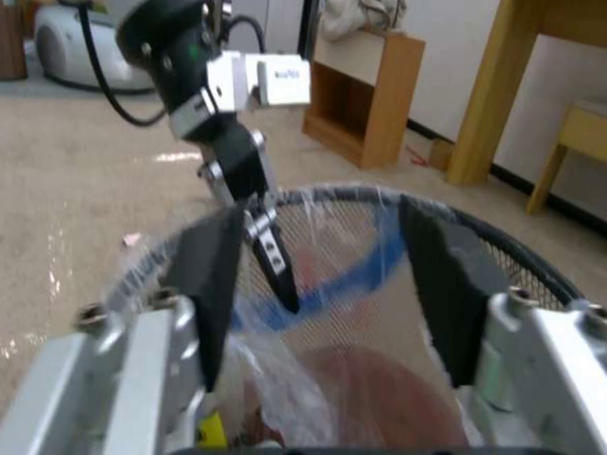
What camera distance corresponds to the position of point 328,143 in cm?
166.3

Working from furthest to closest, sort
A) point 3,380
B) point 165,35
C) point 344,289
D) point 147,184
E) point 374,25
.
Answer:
point 374,25
point 147,184
point 3,380
point 344,289
point 165,35

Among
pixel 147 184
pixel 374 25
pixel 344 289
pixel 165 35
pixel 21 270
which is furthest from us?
pixel 374 25

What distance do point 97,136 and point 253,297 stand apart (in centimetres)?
126.4

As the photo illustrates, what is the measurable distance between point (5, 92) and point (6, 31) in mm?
204

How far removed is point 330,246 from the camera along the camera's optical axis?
10.75 inches

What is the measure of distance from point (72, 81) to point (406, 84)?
1541 millimetres

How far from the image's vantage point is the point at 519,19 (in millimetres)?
1468

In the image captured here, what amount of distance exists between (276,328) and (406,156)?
5.572 ft

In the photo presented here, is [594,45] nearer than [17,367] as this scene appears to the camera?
No

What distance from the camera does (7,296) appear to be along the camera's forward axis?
2.003ft

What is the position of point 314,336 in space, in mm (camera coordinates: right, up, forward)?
(8, -68, 283)

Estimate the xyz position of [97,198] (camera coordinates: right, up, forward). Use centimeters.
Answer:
(-57.7, 6.0, 93.4)

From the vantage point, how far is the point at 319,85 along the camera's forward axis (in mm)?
1665

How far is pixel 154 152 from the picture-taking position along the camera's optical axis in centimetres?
125.4

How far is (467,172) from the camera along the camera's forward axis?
1.684 metres

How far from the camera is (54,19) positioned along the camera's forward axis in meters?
1.501

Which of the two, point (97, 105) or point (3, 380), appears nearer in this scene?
point (3, 380)

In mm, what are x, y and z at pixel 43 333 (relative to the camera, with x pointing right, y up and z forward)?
(-445, -136, 566)

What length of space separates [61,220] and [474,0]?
2178mm

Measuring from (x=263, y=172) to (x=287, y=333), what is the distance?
0.331ft

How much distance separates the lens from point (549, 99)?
1.683 metres

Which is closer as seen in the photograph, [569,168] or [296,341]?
[296,341]
